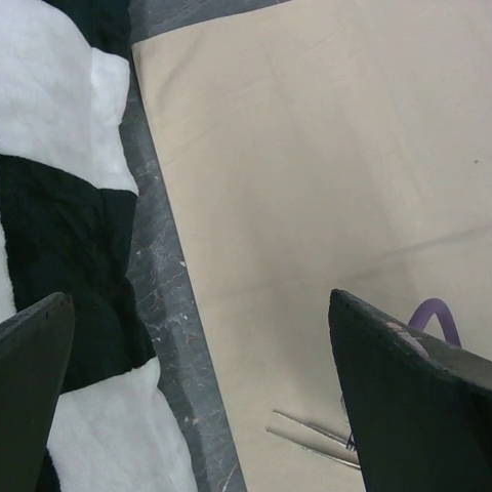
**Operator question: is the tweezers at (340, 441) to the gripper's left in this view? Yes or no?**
No

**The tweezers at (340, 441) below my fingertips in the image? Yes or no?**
Yes

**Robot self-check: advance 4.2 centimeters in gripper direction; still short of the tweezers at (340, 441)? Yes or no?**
No

